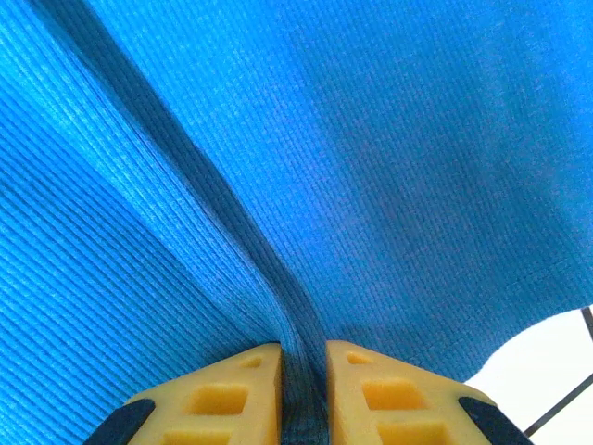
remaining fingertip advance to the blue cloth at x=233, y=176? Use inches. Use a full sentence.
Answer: The remaining forward travel before the fingers are even with the blue cloth at x=233, y=176 is 0.5 inches.
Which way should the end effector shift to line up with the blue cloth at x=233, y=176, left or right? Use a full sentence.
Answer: In this image, the blue cloth at x=233, y=176 sits on the gripper's left.
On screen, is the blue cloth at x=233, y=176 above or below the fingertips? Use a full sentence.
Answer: In the picture, the blue cloth at x=233, y=176 is above the fingertips.
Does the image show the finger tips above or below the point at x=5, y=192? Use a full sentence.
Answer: The finger tips appear below the point at x=5, y=192 in the image.
